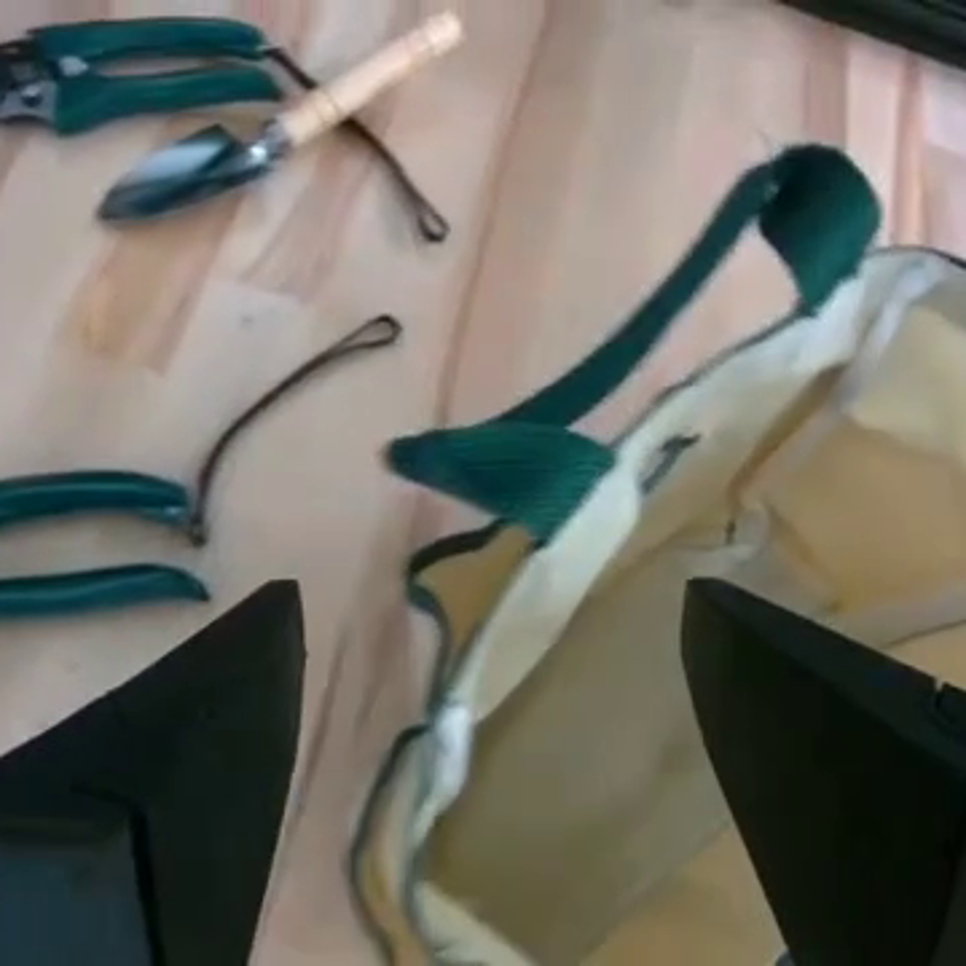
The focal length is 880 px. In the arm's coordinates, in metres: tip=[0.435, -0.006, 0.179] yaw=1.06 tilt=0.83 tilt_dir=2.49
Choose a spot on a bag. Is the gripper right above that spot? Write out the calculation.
Bag: pixel (913, 468)
Where the gripper would land: (376, 795)
Gap right in the picture ~ 0.139 m
Gap up in the picture ~ 0.078 m
Picture right, in the arm's axes = (cos(yaw), sin(yaw)) = (cos(1.06), sin(1.06)) = (0.489, 0.872)
Picture up, in the arm's axes = (-sin(yaw), cos(yaw)) = (-0.872, 0.489)
Move = gap right * picture right + gap up * picture up = 0.139 * (0.489, 0.872) + 0.078 * (-0.872, 0.489) = (0.000, 0.159) m
New position = tip + move = (0.435, -0.006) + (0.000, 0.159) = (0.435, 0.153) m
Length of the move = sqrt(0.000**2 + 0.159**2) = 0.159 m
Lined up (within 0.02 m)? 0.159 >= 0.02, so no
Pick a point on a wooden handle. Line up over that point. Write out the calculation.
Wooden handle: pixel (336, 97)
Where the gripper would land: (376, 795)
Gap right in the picture ~ -0.027 m
Gap up in the picture ~ 0.277 m
Picture right, in the arm's axes = (cos(yaw), sin(yaw)) = (cos(1.06), sin(1.06)) = (0.489, 0.872)
Picture up, in the arm's axes = (-sin(yaw), cos(yaw)) = (-0.872, 0.489)
Move = gap right * picture right + gap up * picture up = -0.027 * (0.489, 0.872) + 0.277 * (-0.872, 0.489) = (-0.255, 0.112) m
New position = tip + move = (0.435, -0.006) + (-0.255, 0.112) = (0.180, 0.106) m
Length of the move = sqrt((-0.255)**2 + 0.112**2) = 0.279 m
Lined up to begin with (within 0.02 m)? 0.279 >= 0.02, so no
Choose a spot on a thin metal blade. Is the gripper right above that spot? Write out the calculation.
Thin metal blade: pixel (205, 162)
Where the gripper would land: (376, 795)
Gap right in the picture ~ -0.077 m
Gap up in the picture ~ 0.234 m
Picture right, in the arm's axes = (cos(yaw), sin(yaw)) = (cos(1.06), sin(1.06)) = (0.489, 0.872)
Picture up, in the arm's axes = (-sin(yaw), cos(yaw)) = (-0.872, 0.489)
Move = gap right * picture right + gap up * picture up = -0.077 * (0.489, 0.872) + 0.234 * (-0.872, 0.489) = (-0.242, 0.047) m
New position = tip + move = (0.435, -0.006) + (-0.242, 0.047) = (0.193, 0.041) m
Length of the move = sqrt((-0.242)**2 + 0.047**2) = 0.247 m
Lined up (within 0.02 m)? 0.247 >= 0.02, so no
